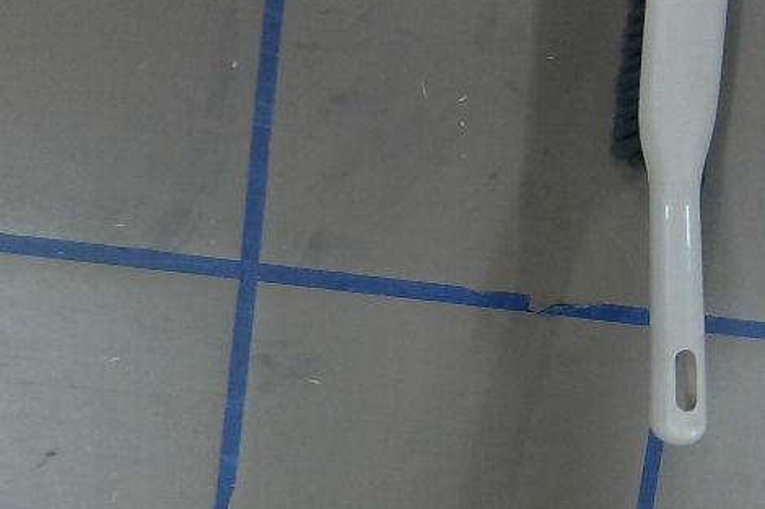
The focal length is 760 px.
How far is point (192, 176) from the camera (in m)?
0.39
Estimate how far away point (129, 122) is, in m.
0.39
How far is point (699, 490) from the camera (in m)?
0.44
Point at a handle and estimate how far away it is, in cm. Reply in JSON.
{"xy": [679, 324], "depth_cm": 34.6}
